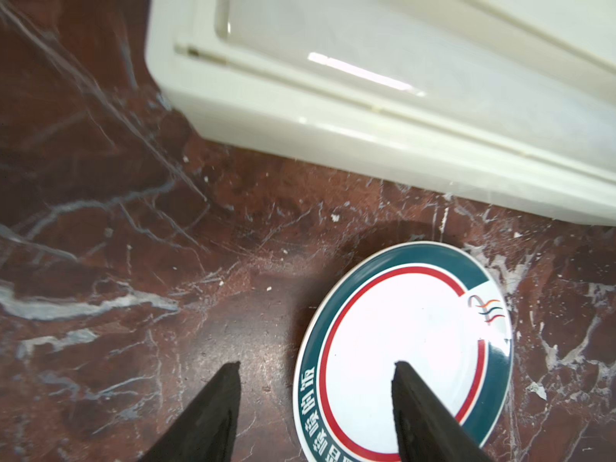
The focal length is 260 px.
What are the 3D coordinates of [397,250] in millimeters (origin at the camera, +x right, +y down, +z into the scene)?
(62, 12, 177)

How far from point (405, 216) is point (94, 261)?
20.4 centimetres

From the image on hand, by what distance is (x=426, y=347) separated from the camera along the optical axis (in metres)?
0.205

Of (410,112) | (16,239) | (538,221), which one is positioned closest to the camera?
(410,112)

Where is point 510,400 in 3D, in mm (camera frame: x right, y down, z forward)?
(190, 149, 237)

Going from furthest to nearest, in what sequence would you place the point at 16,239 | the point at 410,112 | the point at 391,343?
1. the point at 391,343
2. the point at 16,239
3. the point at 410,112

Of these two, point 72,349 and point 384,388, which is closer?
point 72,349

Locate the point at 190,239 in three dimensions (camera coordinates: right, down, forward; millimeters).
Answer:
(-72, 5, 162)

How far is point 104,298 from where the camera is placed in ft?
0.502

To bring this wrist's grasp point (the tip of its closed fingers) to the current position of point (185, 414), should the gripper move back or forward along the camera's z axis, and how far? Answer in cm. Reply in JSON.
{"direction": "back", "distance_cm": 2.4}

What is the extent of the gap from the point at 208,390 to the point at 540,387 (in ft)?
1.051

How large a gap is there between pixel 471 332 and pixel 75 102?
0.307 metres

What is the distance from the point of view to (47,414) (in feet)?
0.492

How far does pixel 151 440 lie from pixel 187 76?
196 millimetres

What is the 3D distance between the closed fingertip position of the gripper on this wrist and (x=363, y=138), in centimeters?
8.8

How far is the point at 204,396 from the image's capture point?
0.078 m

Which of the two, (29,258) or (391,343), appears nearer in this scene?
(29,258)

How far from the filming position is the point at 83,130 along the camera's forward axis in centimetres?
14.5

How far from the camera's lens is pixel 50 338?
0.486ft

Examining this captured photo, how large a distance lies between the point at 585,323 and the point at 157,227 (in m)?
0.395

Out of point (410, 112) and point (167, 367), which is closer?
point (410, 112)

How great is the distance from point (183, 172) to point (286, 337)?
121 mm

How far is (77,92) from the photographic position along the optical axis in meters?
0.144

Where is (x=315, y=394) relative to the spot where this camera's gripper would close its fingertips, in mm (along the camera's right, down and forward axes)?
(3, 54, 81)

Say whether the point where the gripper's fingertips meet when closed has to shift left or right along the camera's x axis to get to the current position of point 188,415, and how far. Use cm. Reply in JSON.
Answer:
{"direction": "left", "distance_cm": 3.5}

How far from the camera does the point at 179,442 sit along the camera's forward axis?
62 millimetres

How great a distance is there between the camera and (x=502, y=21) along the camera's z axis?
12.0cm
